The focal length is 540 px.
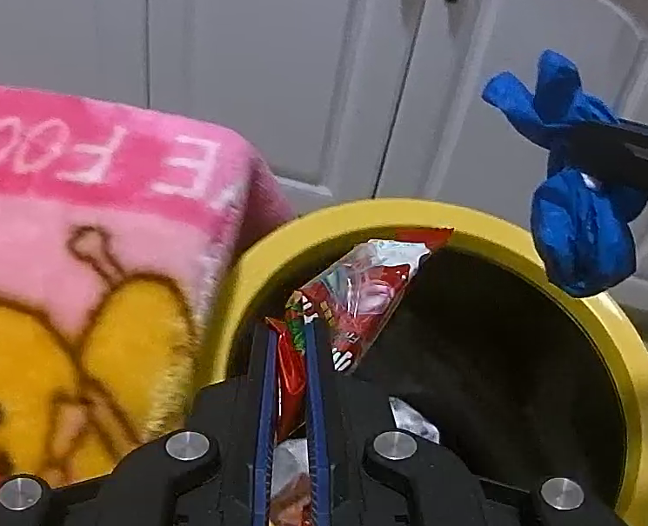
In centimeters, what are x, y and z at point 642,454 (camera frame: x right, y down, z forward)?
(17.8, 11.0, 24.8)

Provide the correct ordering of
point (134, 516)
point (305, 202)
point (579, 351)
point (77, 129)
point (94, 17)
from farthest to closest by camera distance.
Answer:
point (305, 202) → point (94, 17) → point (579, 351) → point (77, 129) → point (134, 516)

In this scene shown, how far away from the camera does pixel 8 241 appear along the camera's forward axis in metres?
0.214

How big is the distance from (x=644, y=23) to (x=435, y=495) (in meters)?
0.712

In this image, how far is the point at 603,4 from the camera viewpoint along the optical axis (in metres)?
0.555

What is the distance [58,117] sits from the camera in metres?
0.283

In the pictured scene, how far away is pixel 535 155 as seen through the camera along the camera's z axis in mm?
735

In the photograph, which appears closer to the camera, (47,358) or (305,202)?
(47,358)

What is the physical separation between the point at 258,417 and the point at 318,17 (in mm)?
671

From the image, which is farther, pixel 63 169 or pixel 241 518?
pixel 63 169

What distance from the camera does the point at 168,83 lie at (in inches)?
30.89

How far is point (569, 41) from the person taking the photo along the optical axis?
0.602 meters

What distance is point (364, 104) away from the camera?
0.743 meters

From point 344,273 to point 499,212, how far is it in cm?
73.0

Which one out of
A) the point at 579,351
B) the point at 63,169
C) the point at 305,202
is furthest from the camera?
the point at 305,202

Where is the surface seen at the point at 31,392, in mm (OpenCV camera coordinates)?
(-105, 49, 171)

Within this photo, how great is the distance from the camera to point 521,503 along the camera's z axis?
0.248 ft

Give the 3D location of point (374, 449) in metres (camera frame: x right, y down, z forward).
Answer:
(0.008, 0.029, 0.080)

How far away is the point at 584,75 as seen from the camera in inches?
24.81

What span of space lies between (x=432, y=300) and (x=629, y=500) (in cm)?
20.4

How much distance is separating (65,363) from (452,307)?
28.0cm

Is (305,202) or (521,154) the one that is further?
(305,202)

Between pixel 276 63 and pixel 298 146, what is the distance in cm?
14.3
